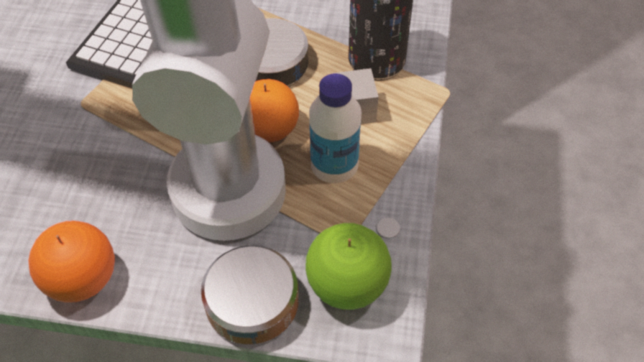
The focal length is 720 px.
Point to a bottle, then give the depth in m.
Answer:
(335,130), 0.666 m

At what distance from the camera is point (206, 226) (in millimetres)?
674

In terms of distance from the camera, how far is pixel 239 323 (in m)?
0.611

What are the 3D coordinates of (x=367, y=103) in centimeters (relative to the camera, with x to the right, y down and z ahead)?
(4.7, -8.1, 75.1)

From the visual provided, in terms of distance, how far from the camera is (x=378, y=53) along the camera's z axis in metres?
0.777

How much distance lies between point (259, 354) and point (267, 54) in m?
0.329

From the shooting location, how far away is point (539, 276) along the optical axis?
55.83 inches

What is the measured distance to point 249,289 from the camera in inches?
24.79

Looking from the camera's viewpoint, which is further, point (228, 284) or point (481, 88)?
point (481, 88)

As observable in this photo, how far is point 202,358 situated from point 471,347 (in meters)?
0.496

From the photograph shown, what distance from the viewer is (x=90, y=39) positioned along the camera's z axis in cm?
83.1

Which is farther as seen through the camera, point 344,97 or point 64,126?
point 64,126

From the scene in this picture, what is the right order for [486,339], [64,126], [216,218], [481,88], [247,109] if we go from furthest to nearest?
1. [481,88]
2. [486,339]
3. [64,126]
4. [216,218]
5. [247,109]

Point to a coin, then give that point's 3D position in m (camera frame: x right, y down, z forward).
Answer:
(388,228), at (0.065, 0.046, 0.703)

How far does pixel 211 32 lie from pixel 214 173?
6.45 inches

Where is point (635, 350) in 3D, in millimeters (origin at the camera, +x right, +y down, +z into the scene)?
(576, 312, 1329)

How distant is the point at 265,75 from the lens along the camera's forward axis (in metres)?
0.784

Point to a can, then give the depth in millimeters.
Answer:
[250,294], 626 millimeters

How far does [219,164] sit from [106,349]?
0.837m

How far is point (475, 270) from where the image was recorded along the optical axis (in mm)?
1426
